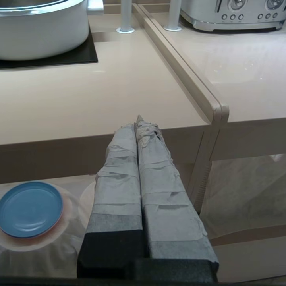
Of the point at <185, 85> and the point at <54, 221>, the one nearer the lens is the point at <185, 85>.
Along the camera's viewing axis, the blue plate seen at <29, 209> is 74 centimeters out.
As the crow flies, the blue plate seen at <29, 209> to the point at <198, 110> is 58 centimeters.
Looking at the point at <65, 84> and the point at <25, 226>, what sits nearer the lens is the point at <65, 84>.
The distance from the point at <185, 85> to the point at <54, 221> is 51 centimeters.
From the lens, the point at <200, 105> is about 47 centimeters away.
Of the two, the point at <261, 68> and the point at <198, 110>, the one nearest the camera is the point at <198, 110>.
